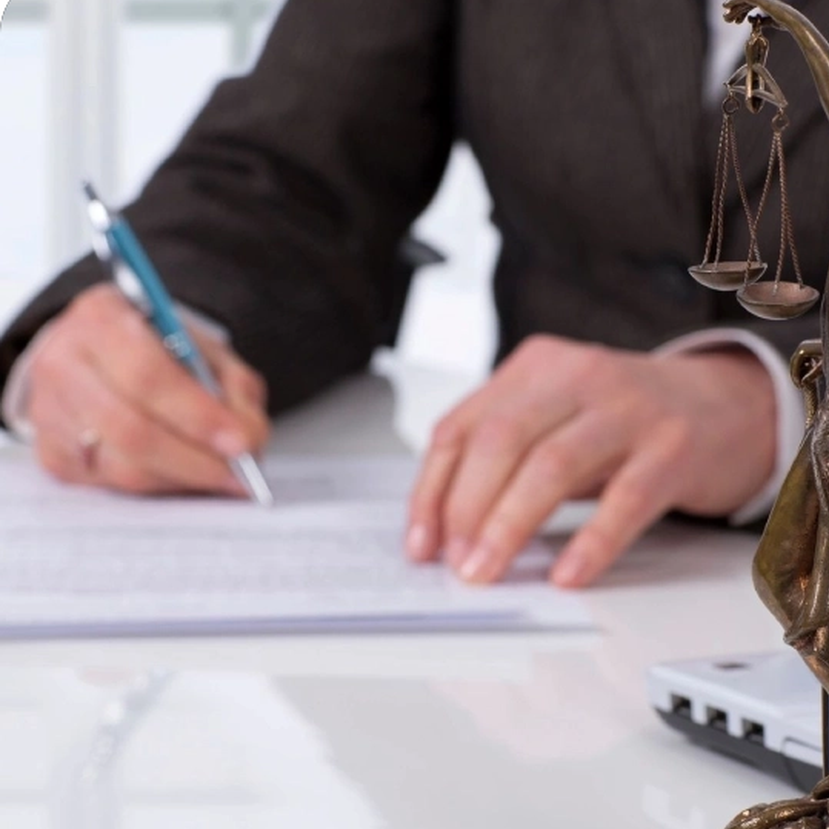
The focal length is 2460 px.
Input: How much does the blue pen measure along its longest side? Answer in m. Round it.
Output: 0.15 metres.
Input: Can I get the width of the blue pen? Answer in m. Round it.
Output: 0.01 metres.
Input: How far off is the blue pen from whoever took this picture? Answer in m. Round it.
Output: 0.98 metres.
